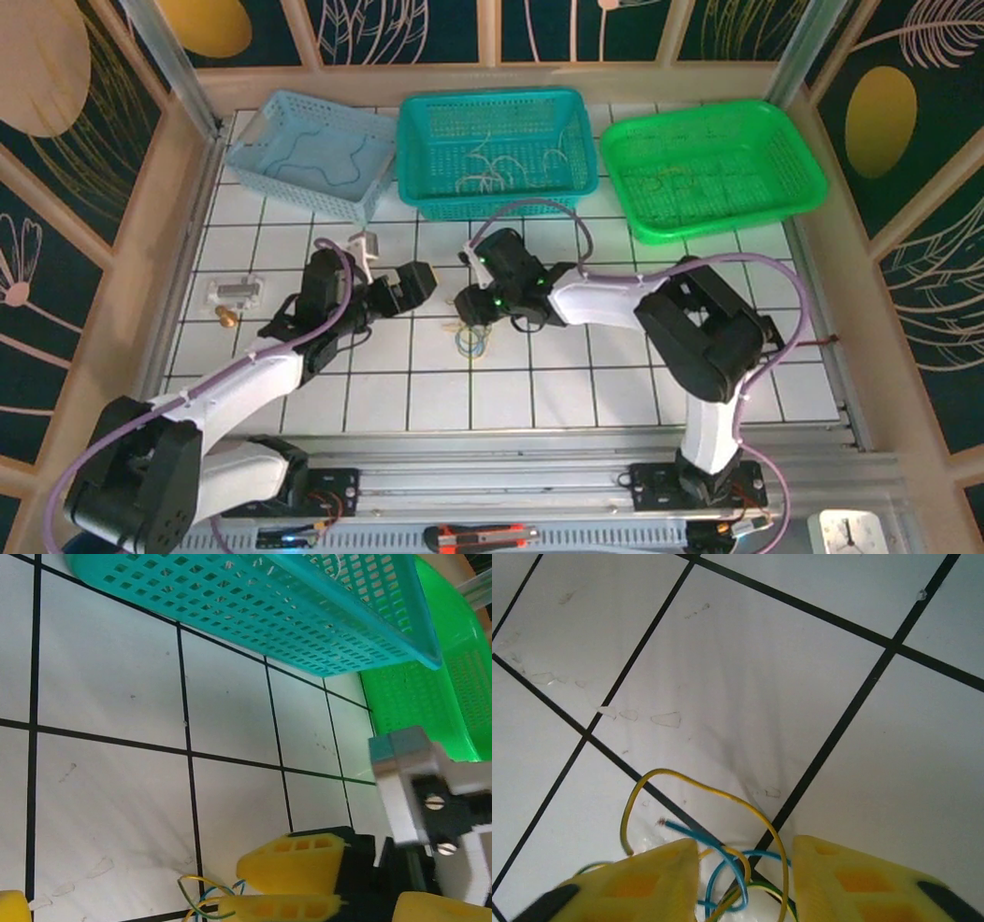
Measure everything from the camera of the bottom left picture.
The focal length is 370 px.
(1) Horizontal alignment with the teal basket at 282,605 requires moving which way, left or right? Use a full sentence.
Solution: Horizontally, the teal basket at 282,605 is offset from the gripper to the right.
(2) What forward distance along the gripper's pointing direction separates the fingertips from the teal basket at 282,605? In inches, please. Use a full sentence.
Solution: The fingertips would come level with the teal basket at 282,605 after a forward move of 7.8 inches.
